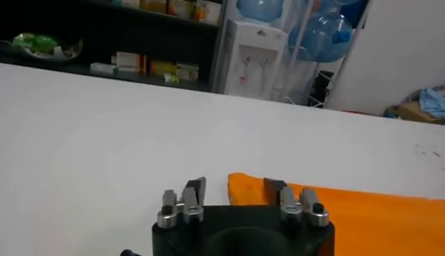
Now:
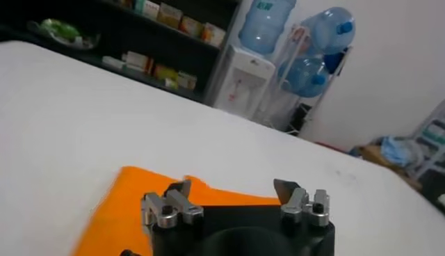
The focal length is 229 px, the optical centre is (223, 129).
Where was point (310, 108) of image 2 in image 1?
[332, 74]
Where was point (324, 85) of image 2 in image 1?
[348, 42]
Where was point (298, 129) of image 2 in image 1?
[322, 100]
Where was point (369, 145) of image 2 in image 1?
[405, 102]
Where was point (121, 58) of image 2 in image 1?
[110, 62]
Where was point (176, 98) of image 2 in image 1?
[177, 92]
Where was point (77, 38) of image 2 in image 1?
[56, 49]
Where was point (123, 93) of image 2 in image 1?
[92, 102]
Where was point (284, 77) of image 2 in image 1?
[298, 44]
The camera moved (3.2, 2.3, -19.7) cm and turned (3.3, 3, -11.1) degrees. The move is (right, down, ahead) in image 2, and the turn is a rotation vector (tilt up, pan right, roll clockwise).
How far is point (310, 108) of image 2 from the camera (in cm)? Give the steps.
Same point in image 1: (332, 74)
Lens distortion: small
Without the rotation = (332, 74) rotated by (-3.3, -3, 11.1) degrees = (324, 109)
Parallax in x = 324 - 310 = 14 px
Pixels from centre = 324 - 223 = 101 px
Depth = (focal length · move right - pixels from centre · move ahead) / parallax = (229 · 3.2 - 101 · (-19.7)) / 14 = (732.8 - (-1989.7)) / 14 = 2722.5 / 14 = 194.5 cm
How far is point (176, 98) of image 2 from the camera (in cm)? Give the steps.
Same point in image 1: (177, 92)
Lens distortion: small
Without the rotation = (177, 92) rotated by (-3.3, -3, 11.1) degrees = (172, 96)
Parallax in x = 172 - 176 = -4 px, too small to triangulate
Estimated depth ≈ 60.6 cm
